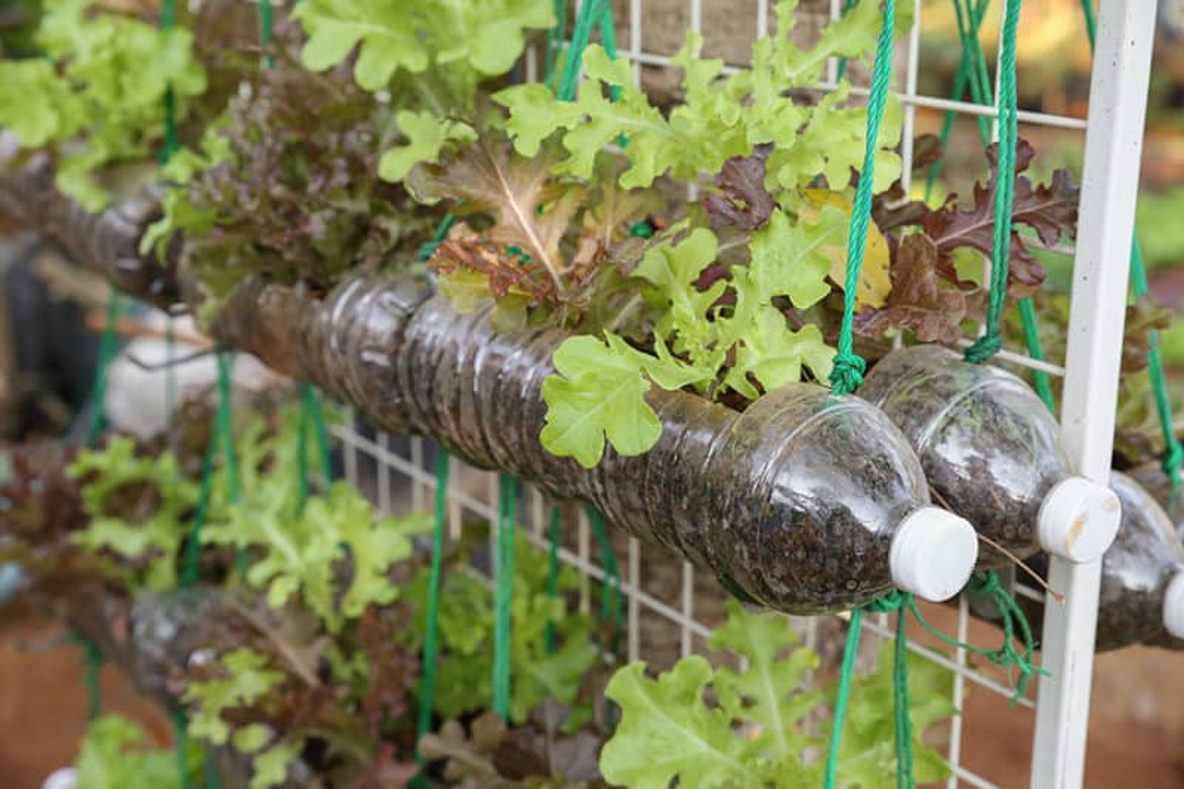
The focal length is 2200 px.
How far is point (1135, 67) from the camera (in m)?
0.795
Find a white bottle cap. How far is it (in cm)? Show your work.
Location: (933, 554)
Edges: (916, 595), (949, 512)
Apparent size = √((949 − 916)² + (595 − 512)²) = 89 px
Physical size ≈ 3.0 cm
Depth = focal length × physical size / apparent size = 2200 × 3.0 / 89 = 74.2 cm
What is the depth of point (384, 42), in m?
0.961
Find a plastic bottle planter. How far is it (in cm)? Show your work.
Location: (681, 495)
Edges: (231, 305), (971, 566)
Apparent size = √((971 − 231)² + (566 − 305)²) = 785 px
Physical size ≈ 27.8 cm
Depth = focal length × physical size / apparent size = 2200 × 27.8 / 785 = 77.9 cm
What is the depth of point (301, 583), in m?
1.124
